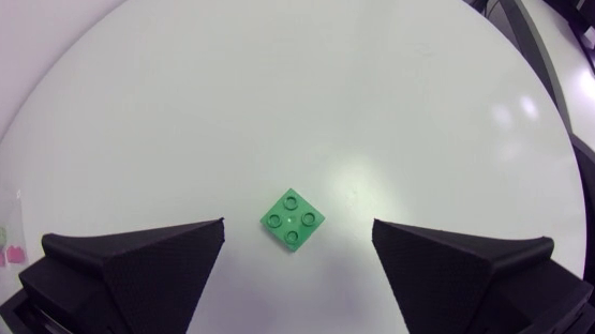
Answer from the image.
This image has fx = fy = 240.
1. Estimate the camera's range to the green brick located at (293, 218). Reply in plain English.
The depth of the green brick located at (293, 218) is 15.7 centimeters.
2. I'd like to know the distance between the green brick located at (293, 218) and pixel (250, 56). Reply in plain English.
Between the green brick located at (293, 218) and pixel (250, 56), the distance is 16.4 centimeters.
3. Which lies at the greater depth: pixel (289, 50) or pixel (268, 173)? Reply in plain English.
Of pixel (289, 50) and pixel (268, 173), the more distant from the viewpoint is pixel (289, 50).
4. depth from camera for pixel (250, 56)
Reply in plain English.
Pixel (250, 56) has a depth from the camera of 22.2 centimeters.
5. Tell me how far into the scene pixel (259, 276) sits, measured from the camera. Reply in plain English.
Looking through the camera, pixel (259, 276) is about 16.6 centimeters away.
